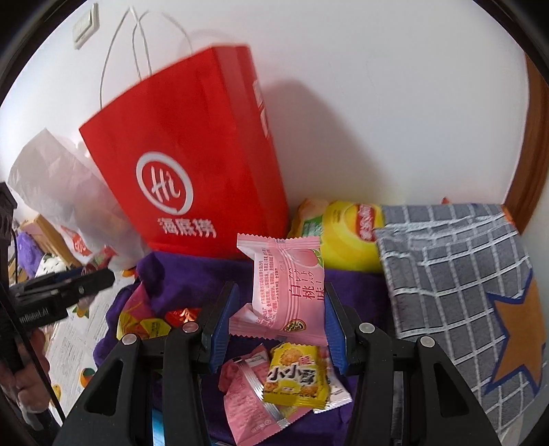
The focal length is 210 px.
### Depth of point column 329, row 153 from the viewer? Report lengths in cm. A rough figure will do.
The camera is 28 cm from point column 329, row 153.

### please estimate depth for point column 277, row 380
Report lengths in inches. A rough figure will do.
Close to 5 in.

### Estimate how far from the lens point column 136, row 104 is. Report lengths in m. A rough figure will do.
The depth is 0.13 m.

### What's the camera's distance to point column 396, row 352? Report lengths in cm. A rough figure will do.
That's 6 cm.

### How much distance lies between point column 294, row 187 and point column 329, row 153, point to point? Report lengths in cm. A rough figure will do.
It's about 8 cm.

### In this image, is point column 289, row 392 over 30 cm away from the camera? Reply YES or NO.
NO

